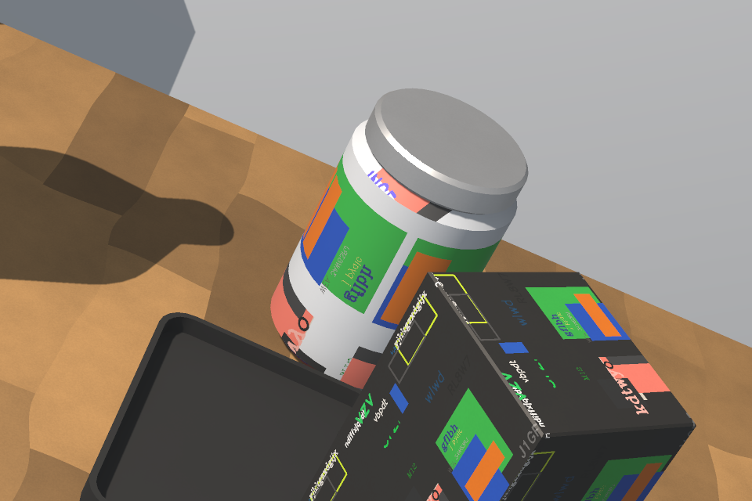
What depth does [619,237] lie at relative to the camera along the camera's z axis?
1060mm

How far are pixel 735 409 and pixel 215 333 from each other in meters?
0.308

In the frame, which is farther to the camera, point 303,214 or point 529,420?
point 303,214

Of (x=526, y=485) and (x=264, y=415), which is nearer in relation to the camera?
(x=526, y=485)

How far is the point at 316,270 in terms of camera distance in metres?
0.798

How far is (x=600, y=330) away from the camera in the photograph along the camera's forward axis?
58.0 cm

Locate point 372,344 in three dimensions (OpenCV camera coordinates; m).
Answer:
(-0.002, 0.042, 0.799)

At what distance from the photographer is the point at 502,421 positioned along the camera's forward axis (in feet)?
1.759

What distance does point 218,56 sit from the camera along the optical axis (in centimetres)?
102.3

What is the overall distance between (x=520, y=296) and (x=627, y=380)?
1.75 inches

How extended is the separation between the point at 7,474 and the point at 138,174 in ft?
0.771

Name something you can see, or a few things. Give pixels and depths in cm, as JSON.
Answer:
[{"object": "jar", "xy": [395, 226], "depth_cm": 76.5}]

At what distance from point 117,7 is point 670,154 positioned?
1.085 ft

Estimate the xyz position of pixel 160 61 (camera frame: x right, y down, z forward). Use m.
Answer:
(-0.125, -0.110, 1.029)

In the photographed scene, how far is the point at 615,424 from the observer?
542 mm

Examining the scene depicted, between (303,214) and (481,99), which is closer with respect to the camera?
(303,214)

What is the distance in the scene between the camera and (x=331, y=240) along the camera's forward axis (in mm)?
788

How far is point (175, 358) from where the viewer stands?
30.78 inches
